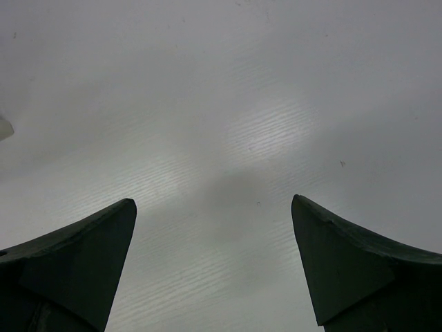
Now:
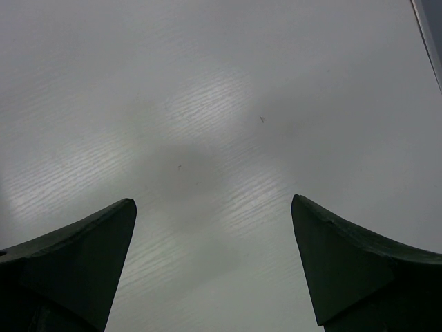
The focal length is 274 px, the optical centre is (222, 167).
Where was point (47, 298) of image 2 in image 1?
on the gripper
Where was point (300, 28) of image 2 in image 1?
[386, 77]
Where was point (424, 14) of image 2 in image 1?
out of view
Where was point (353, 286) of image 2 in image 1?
on the gripper
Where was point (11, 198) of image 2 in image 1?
hidden
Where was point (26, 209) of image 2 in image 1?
hidden
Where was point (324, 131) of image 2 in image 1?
[409, 179]
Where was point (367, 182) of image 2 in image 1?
out of view
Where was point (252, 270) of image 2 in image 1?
hidden
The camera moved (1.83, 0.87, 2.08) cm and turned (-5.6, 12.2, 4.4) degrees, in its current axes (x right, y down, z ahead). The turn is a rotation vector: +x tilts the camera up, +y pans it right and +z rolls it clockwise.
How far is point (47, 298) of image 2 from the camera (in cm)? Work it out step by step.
Same point in image 1: it moves with the camera, so can't triangulate
Depth ≈ 7.5 cm
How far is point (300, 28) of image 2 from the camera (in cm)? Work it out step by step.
Same point in image 1: (386, 77)
Lens distortion: small
Corrected for the turn = (386, 77) rotated by (5.6, -12.2, -4.4) degrees = (312, 47)
Parallax in y = 47 - 28 = 19 px
Pixels from centre = 47 - 167 = -120 px
Depth = (focal length · move down - pixels from centre · move ahead) / parallax = (274 · 0.87 - (-120) · 2.08) / 19 = (238.38 - (-249.6)) / 19 = 487.98 / 19 = 25.7 cm
